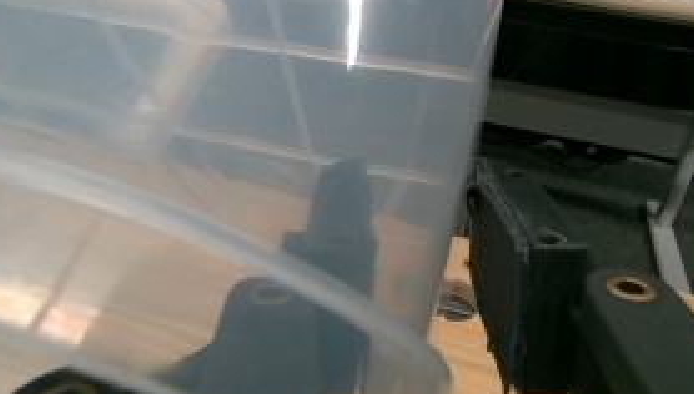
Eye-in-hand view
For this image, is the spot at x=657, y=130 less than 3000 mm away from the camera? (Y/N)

Y.

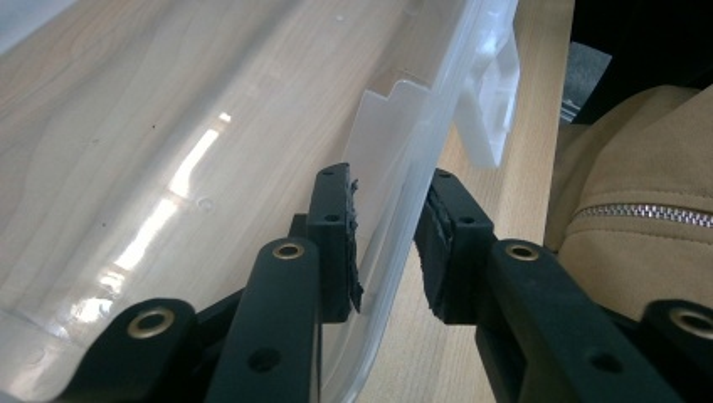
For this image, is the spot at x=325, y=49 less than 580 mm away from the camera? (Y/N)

Y.

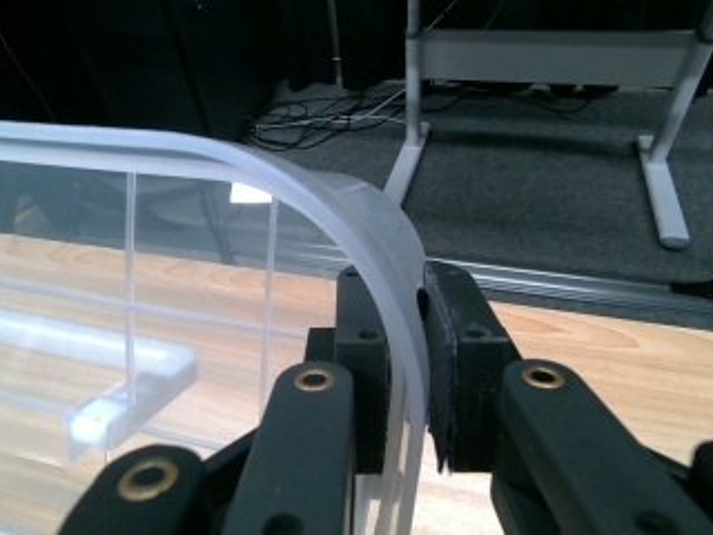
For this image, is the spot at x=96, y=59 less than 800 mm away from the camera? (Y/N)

N.

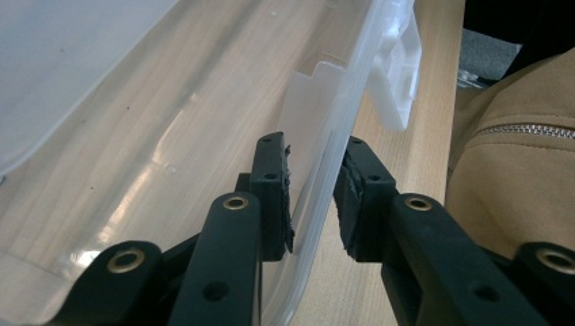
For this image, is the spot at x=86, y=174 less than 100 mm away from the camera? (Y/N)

N.

